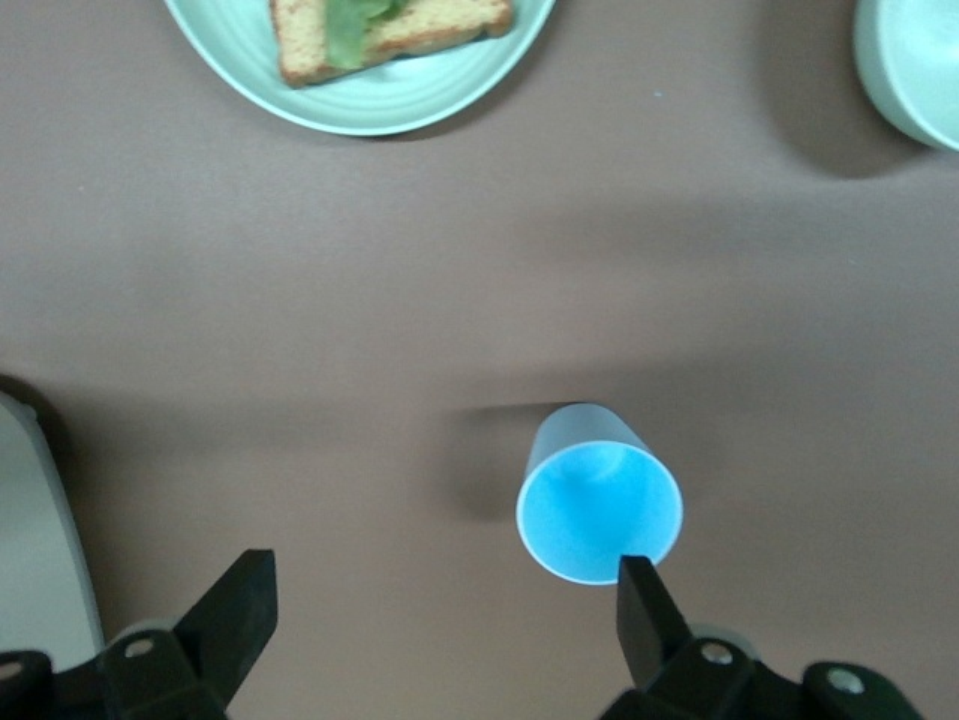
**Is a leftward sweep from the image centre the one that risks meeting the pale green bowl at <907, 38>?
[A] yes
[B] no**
[B] no

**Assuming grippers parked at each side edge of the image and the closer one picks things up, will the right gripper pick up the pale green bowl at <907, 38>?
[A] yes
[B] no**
[A] yes

